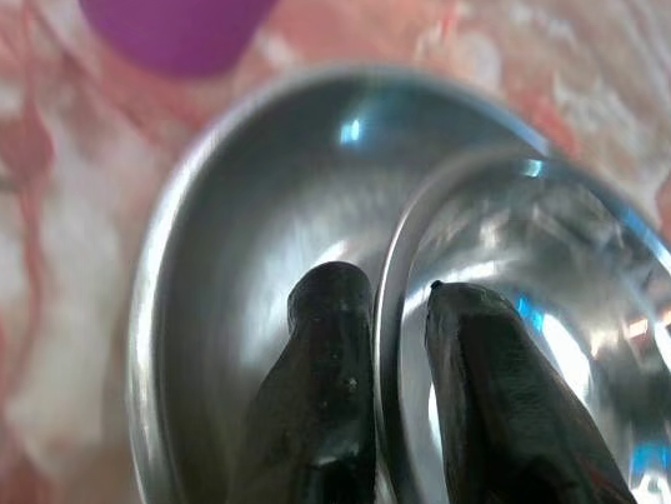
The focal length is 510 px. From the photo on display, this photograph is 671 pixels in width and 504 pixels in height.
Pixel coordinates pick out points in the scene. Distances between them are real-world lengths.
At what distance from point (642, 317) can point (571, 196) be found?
5.2 cm

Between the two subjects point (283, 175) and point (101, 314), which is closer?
point (101, 314)

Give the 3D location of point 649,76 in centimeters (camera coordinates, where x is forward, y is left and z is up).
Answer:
(36.4, -23.7, 13.2)

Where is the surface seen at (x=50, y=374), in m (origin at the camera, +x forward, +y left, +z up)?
(0.118, 0.066, -0.028)

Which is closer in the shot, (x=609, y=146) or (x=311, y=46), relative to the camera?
(x=311, y=46)

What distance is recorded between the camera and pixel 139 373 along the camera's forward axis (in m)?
0.097

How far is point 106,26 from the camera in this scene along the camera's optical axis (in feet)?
0.490

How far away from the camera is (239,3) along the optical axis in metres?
0.137

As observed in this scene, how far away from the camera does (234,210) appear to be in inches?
5.29

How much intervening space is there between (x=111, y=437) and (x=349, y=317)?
7.3 centimetres

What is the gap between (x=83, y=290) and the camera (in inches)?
5.03

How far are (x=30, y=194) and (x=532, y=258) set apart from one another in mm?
152

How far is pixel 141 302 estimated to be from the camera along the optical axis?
0.338ft

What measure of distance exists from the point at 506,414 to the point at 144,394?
0.067 meters

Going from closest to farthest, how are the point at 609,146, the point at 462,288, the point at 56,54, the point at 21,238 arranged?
the point at 462,288, the point at 21,238, the point at 56,54, the point at 609,146

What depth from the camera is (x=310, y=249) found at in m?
0.153

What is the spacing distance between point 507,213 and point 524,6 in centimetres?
22.1

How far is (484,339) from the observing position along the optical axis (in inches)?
2.89

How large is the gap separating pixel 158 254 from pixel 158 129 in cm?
6.3

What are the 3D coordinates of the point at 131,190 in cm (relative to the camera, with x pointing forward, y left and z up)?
(14.4, 5.8, 1.7)

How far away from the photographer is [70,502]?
0.110 meters

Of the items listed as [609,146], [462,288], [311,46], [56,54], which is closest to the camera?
[462,288]

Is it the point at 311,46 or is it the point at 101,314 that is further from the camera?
the point at 311,46
